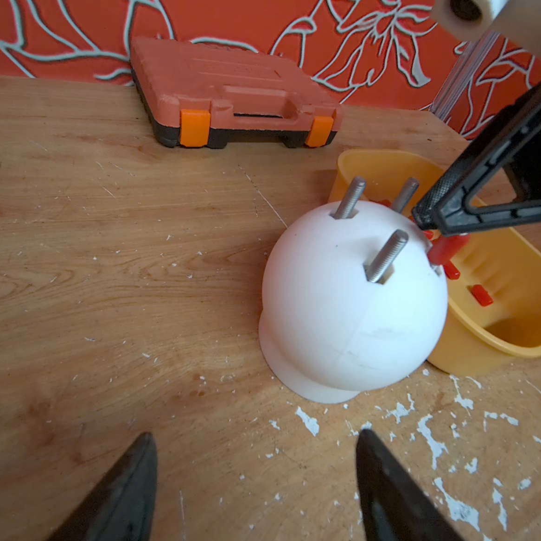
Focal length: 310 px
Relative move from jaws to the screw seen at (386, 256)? right: 6.3cm, up: 2.6cm and forward: 7.4cm
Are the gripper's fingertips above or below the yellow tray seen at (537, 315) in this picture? below
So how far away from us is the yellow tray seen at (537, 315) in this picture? 30.1cm
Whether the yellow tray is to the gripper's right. yep
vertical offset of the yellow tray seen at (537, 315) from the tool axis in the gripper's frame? down: 8.5cm
